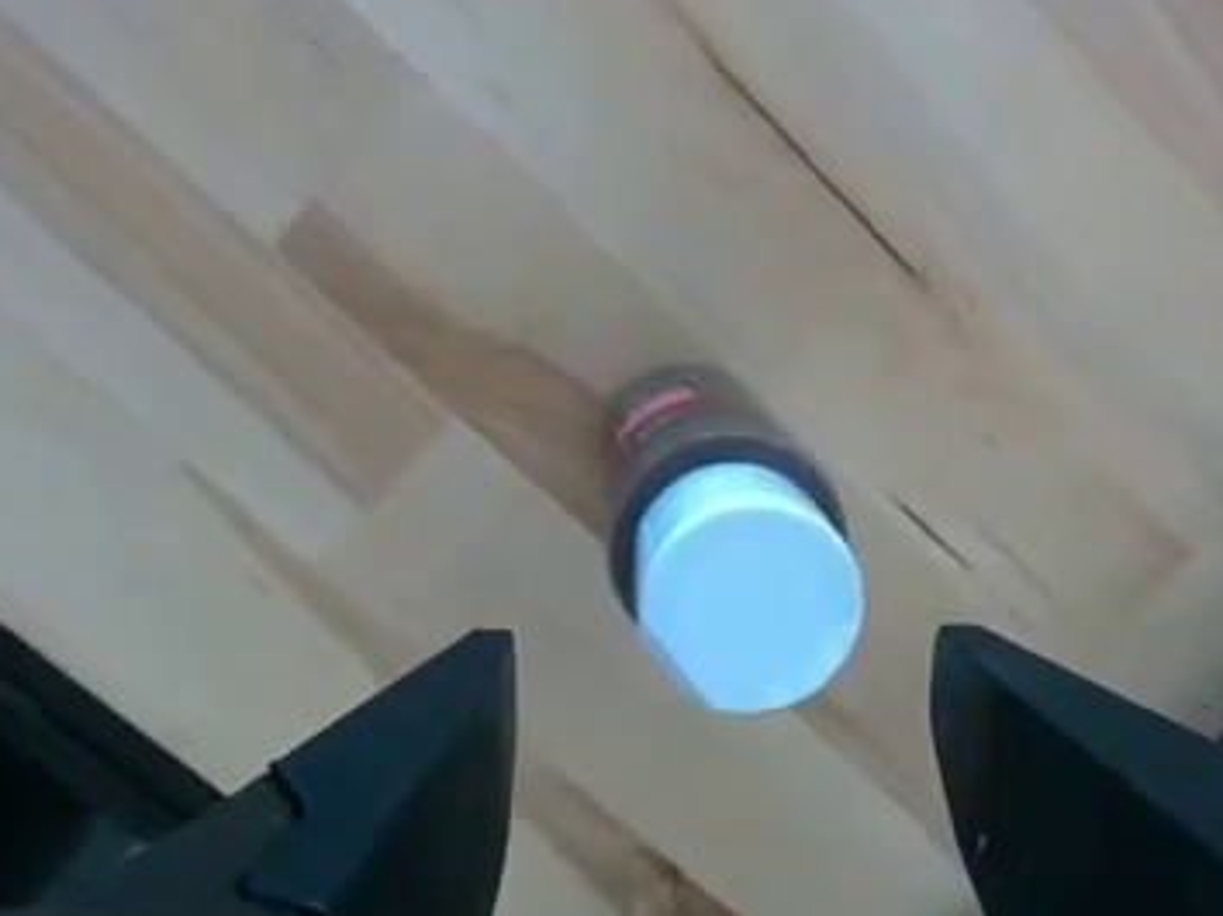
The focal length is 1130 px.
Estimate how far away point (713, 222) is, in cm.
22.0
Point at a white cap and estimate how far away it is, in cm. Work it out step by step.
Position in the image: (744, 565)
Opposite edges: (655, 498), (833, 677)
Apparent size = √((833 - 655)² + (677 - 498)²) = 252 px
Physical size ≈ 3.1 cm
Depth = focal length · physical size / apparent size = 1130 · 3.1 / 252 = 13.9 cm
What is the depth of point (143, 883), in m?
0.060
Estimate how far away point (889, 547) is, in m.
0.237
